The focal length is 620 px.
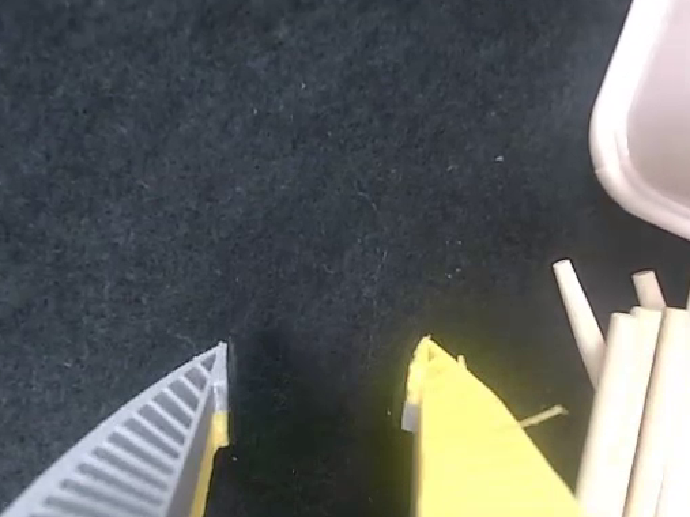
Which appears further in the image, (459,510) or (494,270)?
(494,270)

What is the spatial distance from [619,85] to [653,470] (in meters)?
0.08

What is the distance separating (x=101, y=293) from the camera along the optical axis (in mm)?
126

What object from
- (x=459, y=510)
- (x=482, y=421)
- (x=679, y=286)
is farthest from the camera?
(x=679, y=286)

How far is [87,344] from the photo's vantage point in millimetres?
126

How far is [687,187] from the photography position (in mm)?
136

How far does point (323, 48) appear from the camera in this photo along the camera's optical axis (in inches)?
5.24

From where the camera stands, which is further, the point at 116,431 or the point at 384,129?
the point at 384,129

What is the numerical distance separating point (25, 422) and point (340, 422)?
0.219 feet

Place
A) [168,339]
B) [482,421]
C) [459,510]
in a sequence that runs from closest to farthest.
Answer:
[459,510], [482,421], [168,339]

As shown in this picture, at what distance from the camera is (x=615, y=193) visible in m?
0.14

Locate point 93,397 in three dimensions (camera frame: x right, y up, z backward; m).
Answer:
(-0.053, -0.029, -0.126)

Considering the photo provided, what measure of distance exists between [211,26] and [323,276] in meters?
0.06

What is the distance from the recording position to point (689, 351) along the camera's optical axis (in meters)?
0.14

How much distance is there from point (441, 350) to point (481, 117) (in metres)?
0.05

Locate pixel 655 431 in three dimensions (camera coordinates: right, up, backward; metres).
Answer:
(0.064, -0.036, -0.133)

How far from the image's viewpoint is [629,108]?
0.14 m

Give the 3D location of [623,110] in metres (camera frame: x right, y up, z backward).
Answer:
(0.061, 0.032, -0.141)

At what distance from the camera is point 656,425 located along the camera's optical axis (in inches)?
5.25

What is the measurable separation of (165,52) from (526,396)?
109 mm

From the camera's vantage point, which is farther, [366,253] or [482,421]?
[366,253]

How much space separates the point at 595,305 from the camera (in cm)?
14.6

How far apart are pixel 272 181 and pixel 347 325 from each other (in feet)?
0.12
